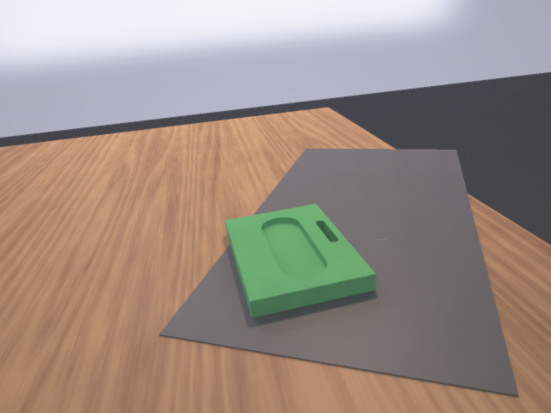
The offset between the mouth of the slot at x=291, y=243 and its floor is 0.6 centimetres.
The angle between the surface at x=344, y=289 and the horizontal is 90 degrees.
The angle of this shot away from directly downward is 66 degrees.
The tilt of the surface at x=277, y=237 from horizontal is 0 degrees.
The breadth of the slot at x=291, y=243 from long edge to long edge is 4.1 centimetres.
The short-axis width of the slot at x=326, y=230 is 0.9 centimetres.
